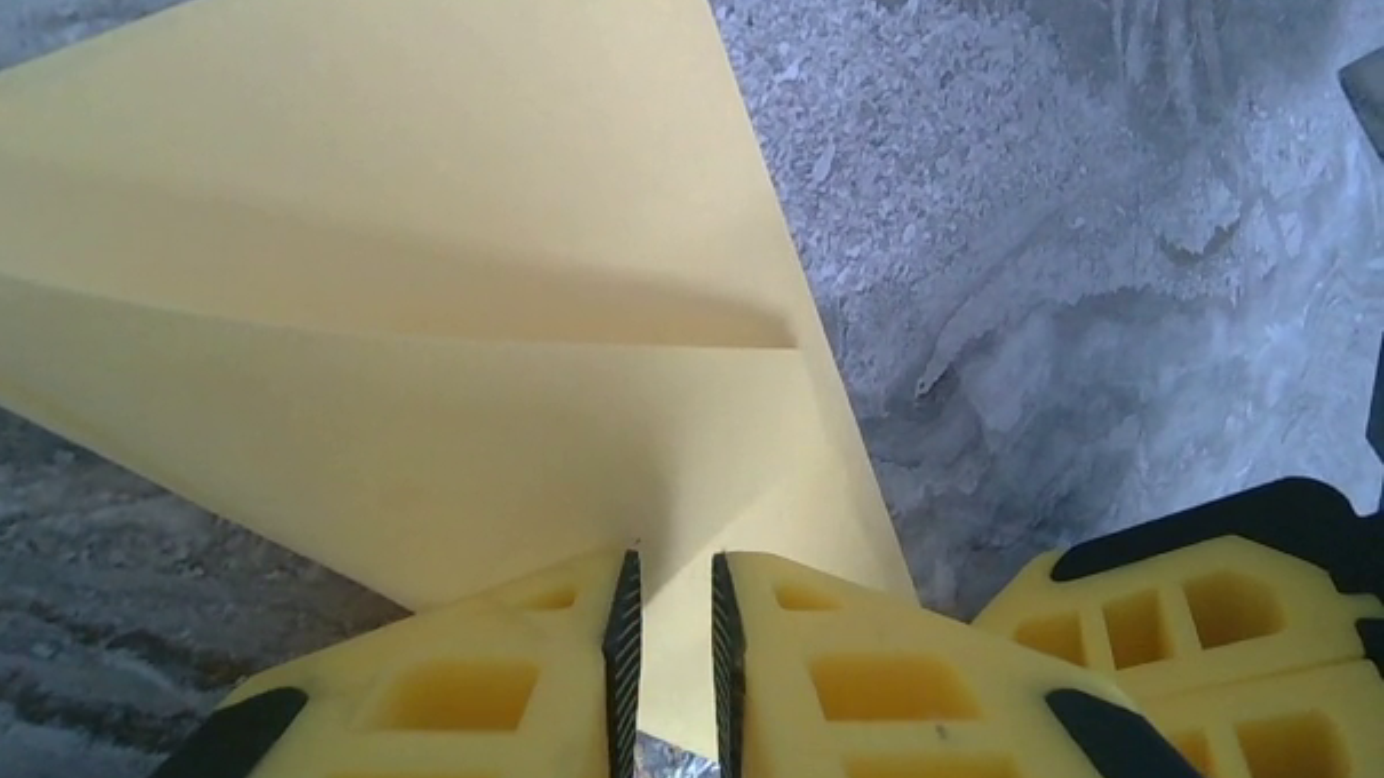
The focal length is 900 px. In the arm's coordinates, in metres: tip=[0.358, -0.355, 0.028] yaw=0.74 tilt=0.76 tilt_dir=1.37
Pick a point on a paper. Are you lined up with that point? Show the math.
Paper: at (424, 172)
Spot straight below the gripper: (629, 578)
Error right in the picture ~ -0.023 m
Error up in the picture ~ 0.044 m
Picture right, in the arm's axes = (cos(yaw), sin(yaw)) = (cos(0.74), sin(0.74)) = (0.738, 0.674)
Picture up, in the arm's axes = (-sin(yaw), cos(yaw)) = (-0.674, 0.738)
Move = error right * picture right + error up * picture up = -0.023 * (0.738, 0.674) + 0.044 * (-0.674, 0.738) = (-0.047, 0.017) m
Target = tip + move = (0.358, -0.355) + (-0.047, 0.017) = (0.311, -0.338) m
Distance to move = sqrt((-0.047)**2 + 0.017**2) = 0.050 m
Lined up (within 0.02 m)? 0.050 >= 0.02, so no
